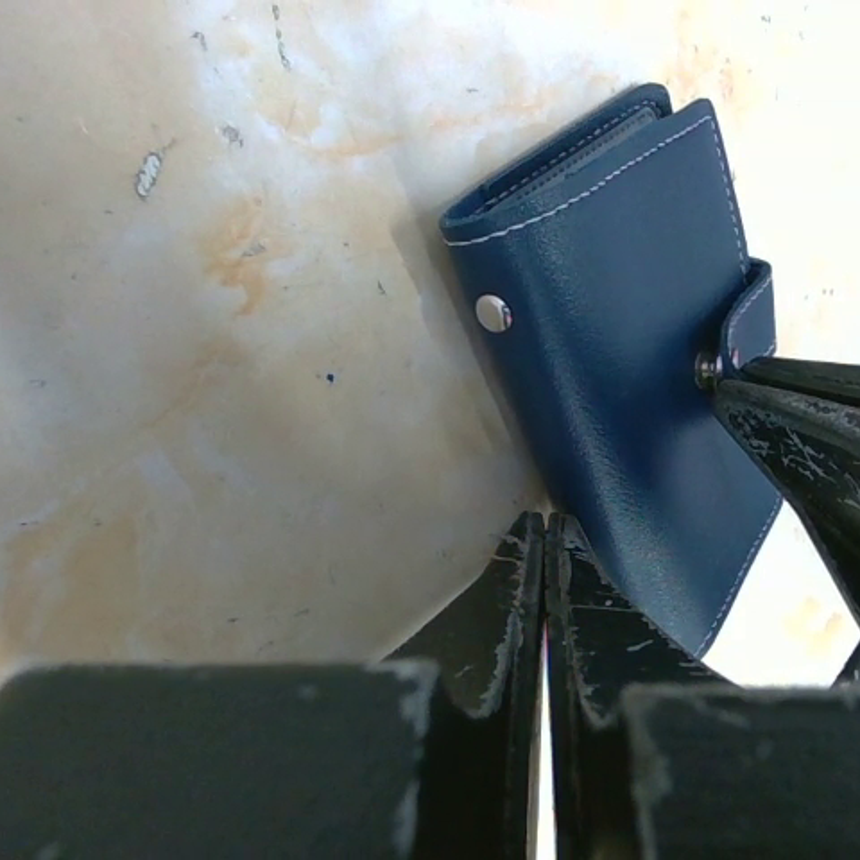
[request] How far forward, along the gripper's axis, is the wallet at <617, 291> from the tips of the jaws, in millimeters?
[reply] That'd be 29 mm.
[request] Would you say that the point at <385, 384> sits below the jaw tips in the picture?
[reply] No.
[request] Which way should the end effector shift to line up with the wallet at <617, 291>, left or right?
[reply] That's right.
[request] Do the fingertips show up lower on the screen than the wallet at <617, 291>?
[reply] Yes.
